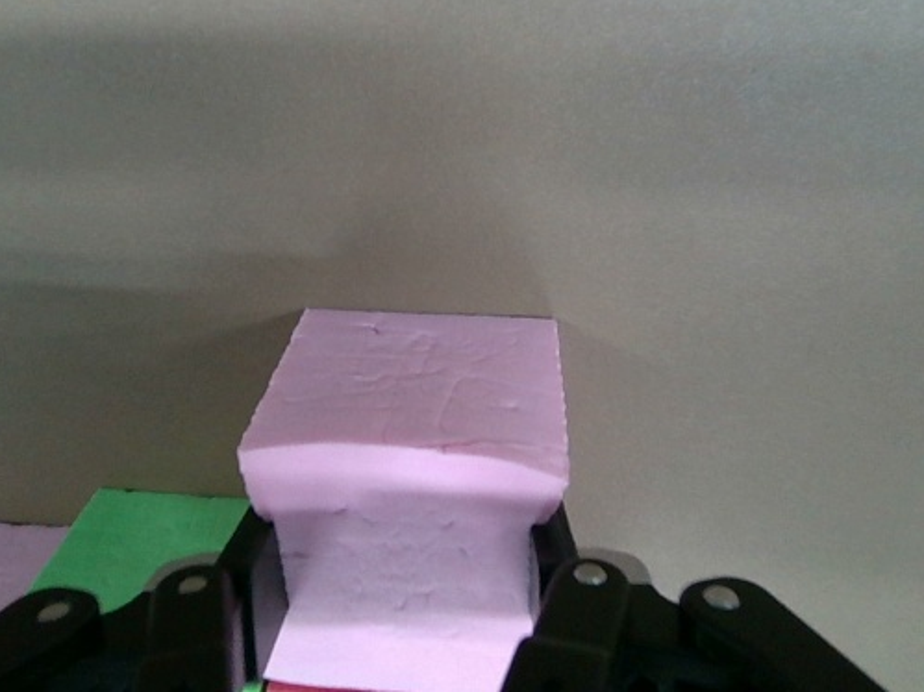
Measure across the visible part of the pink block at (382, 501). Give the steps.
Actual size: about 5.6 cm
Opposite edges: (250, 497), (554, 508)
Apparent size = sqrt((554 - 250)^2 + (508 - 497)^2) = 304 px
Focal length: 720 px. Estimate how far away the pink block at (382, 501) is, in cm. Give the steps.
Distance from the camera = focal length * actual size / apparent size = 720 * 5.6 / 304 = 13.3 cm
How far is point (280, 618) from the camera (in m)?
0.138
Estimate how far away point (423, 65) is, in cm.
16.0
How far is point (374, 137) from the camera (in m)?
0.166
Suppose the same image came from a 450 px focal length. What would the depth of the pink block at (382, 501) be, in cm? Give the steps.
Distance from the camera = focal length * actual size / apparent size = 450 * 5.6 / 304 = 8.3 cm
